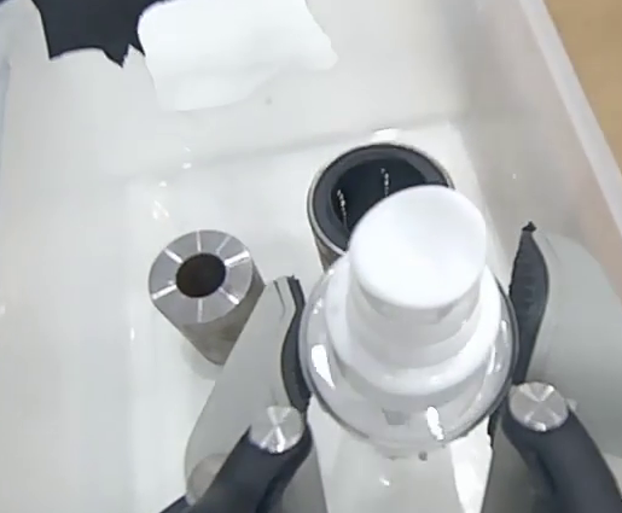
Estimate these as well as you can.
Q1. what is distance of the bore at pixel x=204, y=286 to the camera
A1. 0.230m

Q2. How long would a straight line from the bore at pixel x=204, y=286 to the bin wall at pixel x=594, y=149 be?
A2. 0.149m

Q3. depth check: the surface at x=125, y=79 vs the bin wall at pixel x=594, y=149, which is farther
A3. the surface at x=125, y=79

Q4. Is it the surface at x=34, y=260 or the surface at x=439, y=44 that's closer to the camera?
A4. the surface at x=34, y=260

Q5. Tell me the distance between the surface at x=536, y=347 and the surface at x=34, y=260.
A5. 0.182m

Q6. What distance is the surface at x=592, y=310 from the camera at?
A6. 0.098m

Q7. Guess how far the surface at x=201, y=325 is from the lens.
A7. 0.214m

